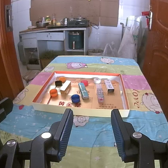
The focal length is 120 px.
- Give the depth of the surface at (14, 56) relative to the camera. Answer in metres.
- 0.41 metres
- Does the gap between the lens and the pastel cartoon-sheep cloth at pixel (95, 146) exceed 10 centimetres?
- yep
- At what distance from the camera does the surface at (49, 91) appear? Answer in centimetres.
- 44 centimetres
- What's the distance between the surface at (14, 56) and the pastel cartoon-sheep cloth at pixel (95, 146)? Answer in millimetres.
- 417 millimetres
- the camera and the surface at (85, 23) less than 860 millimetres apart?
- nope
